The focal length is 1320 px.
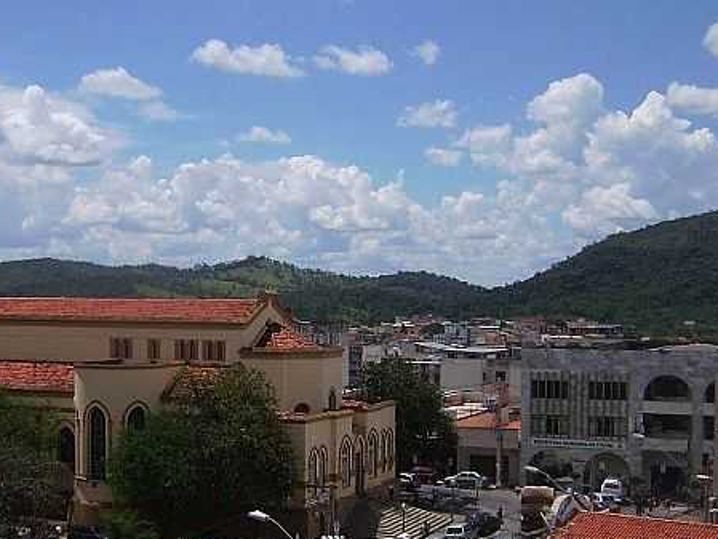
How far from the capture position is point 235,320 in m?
49.5

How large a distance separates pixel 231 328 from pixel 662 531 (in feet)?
82.4

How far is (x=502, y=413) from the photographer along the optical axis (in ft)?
238

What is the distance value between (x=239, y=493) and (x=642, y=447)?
2653cm

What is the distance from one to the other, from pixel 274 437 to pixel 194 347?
664 cm

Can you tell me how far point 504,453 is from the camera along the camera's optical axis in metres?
69.4

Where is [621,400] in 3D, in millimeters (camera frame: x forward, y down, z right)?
(64849, 6391, 12694)

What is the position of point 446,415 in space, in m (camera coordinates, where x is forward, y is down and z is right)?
(74.00, 8.15, 4.90)

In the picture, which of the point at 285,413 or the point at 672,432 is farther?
the point at 672,432

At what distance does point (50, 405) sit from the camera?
49365mm

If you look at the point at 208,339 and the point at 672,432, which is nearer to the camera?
the point at 208,339

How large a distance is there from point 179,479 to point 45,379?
32.1 ft

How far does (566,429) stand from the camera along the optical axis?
2591 inches

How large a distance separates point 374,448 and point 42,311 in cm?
1480

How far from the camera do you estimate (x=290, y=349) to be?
49451 mm

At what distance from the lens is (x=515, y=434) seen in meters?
69.1

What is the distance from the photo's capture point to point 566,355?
65.8m

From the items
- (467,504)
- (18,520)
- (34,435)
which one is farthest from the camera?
(467,504)

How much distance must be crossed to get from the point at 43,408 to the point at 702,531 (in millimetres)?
29096

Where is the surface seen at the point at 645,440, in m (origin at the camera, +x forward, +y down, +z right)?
(64.18, 8.25, 13.72)

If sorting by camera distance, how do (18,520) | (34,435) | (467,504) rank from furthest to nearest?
(467,504) → (34,435) → (18,520)

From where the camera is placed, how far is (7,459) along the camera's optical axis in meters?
38.5

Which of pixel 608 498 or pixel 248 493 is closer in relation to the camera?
pixel 248 493
